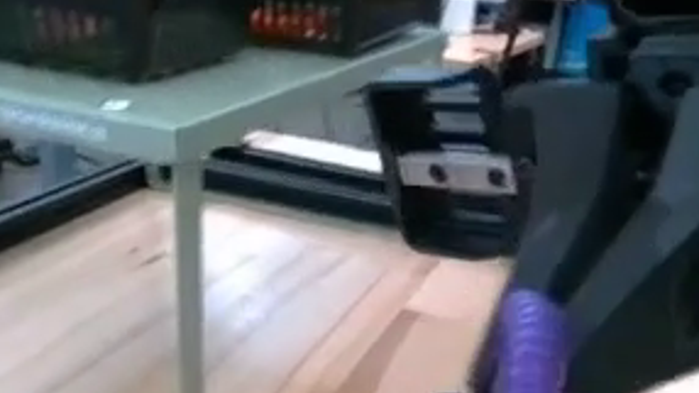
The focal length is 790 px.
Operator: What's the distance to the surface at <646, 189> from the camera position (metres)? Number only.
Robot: 0.179
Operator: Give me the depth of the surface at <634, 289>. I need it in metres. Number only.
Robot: 0.133
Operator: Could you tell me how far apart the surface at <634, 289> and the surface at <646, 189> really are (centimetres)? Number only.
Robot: 5.3
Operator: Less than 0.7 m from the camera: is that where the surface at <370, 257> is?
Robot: Yes
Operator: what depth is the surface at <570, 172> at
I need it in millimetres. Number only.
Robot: 165
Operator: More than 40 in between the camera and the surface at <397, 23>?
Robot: No
